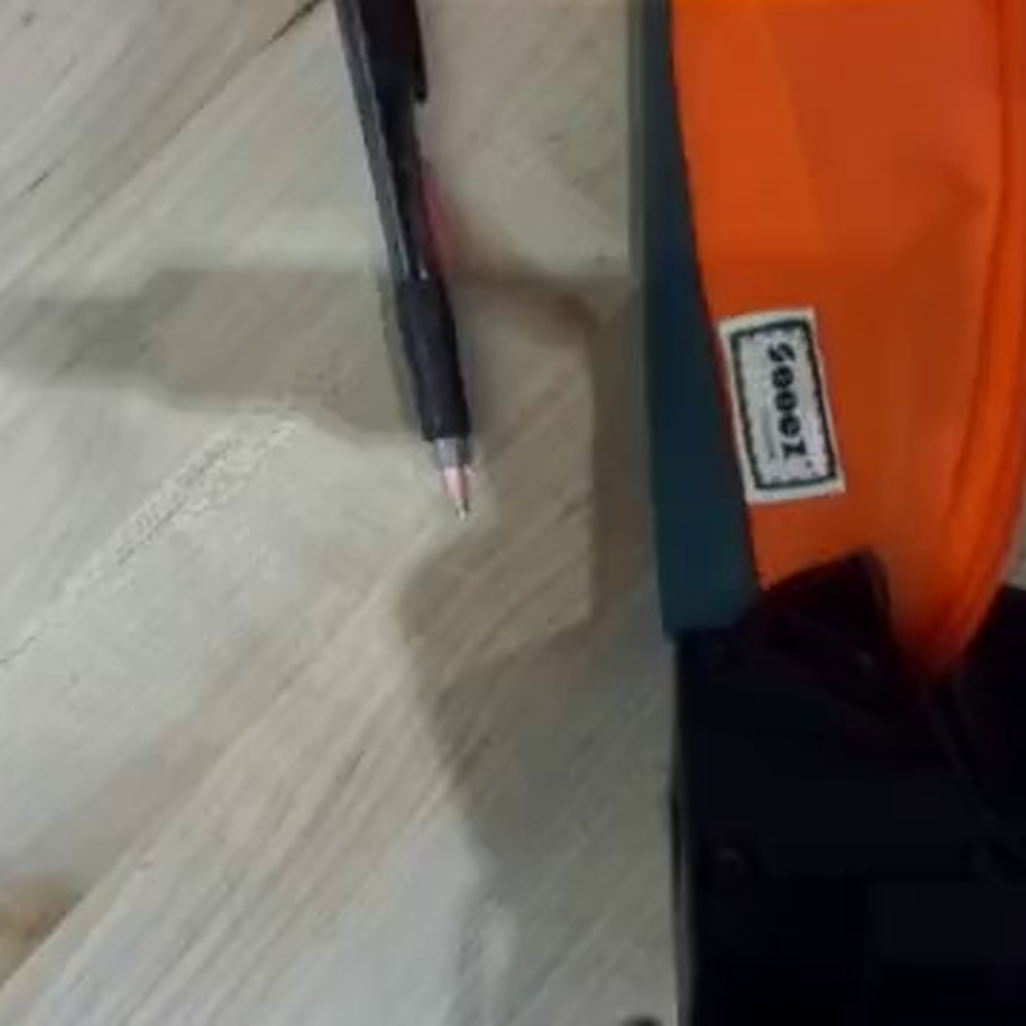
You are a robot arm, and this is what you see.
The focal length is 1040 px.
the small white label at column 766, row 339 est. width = 1.7 cm.
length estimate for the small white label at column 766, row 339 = 3.4 cm.
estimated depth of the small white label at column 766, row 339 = 19.3 cm.
